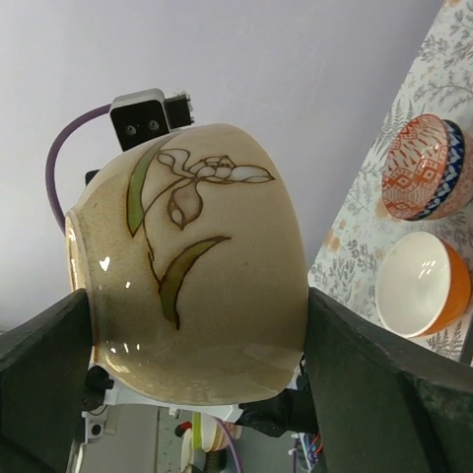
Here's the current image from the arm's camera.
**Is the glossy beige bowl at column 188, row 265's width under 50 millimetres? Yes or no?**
No

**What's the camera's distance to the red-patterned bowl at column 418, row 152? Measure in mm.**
486

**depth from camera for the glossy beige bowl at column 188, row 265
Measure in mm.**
125

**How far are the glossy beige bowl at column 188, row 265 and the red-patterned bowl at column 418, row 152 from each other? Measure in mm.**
455

